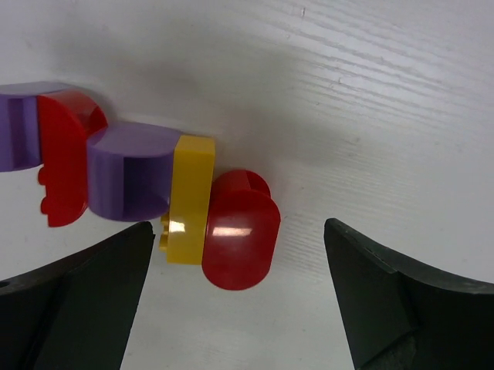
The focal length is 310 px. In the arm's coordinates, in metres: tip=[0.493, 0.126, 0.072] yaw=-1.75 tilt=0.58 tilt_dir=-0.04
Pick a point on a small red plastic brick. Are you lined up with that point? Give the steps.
Small red plastic brick: at (244, 219)
Going straight down, the gripper lands at: (237, 225)
Error right in the picture: about 0.002 m
Error up in the picture: about 0.003 m
Picture right, in the arm's axes = (cos(yaw), sin(yaw)) = (cos(-1.75), sin(-1.75)) = (-0.178, -0.984)
Picture up, in the arm's axes = (-sin(yaw), cos(yaw)) = (0.984, -0.178)
Move = error right * picture right + error up * picture up = 0.002 * (-0.178, -0.984) + 0.003 * (0.984, -0.178) = (0.003, -0.003) m
New position = tip + move = (0.493, 0.126) + (0.003, -0.003) = (0.496, 0.123) m
Distance to move = sqrt(0.003^2 + (-0.003)^2) = 0.004 m
Lined up (within 0.02 m)? 0.004 < 0.02, so yes
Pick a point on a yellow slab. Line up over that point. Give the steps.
Yellow slab: at (184, 223)
Going straight down, the gripper lands at: (237, 225)
Error right in the picture: about -0.026 m
Error up in the picture: about 0.002 m
Picture right, in the arm's axes = (cos(yaw), sin(yaw)) = (cos(-1.75), sin(-1.75)) = (-0.178, -0.984)
Picture up, in the arm's axes = (-sin(yaw), cos(yaw)) = (0.984, -0.178)
Move = error right * picture right + error up * picture up = -0.026 * (-0.178, -0.984) + 0.002 * (0.984, -0.178) = (0.007, 0.025) m
New position = tip + move = (0.493, 0.126) + (0.007, 0.025) = (0.500, 0.151) m
Distance to move = sqrt(0.007^2 + 0.025^2) = 0.026 m
Lined up before the move (within 0.02 m)? 0.026 >= 0.02, so no
